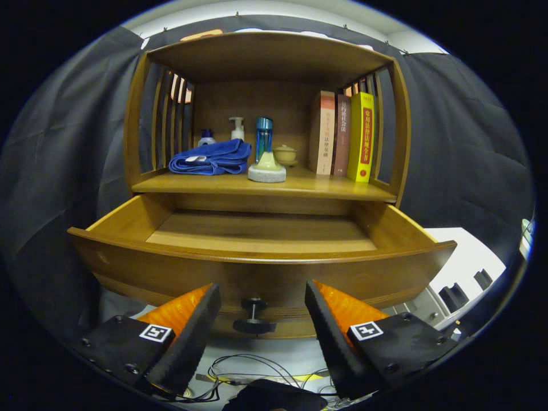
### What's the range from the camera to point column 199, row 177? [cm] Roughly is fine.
39cm or so.

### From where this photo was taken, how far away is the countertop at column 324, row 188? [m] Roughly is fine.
Around 0.34m.

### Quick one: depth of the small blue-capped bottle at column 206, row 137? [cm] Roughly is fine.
Its depth is about 58cm.

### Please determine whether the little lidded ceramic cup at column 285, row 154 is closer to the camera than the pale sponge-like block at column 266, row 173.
No.

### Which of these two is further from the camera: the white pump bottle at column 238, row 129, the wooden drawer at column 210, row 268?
Looks like the white pump bottle.

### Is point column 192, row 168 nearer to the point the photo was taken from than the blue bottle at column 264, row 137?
Yes.

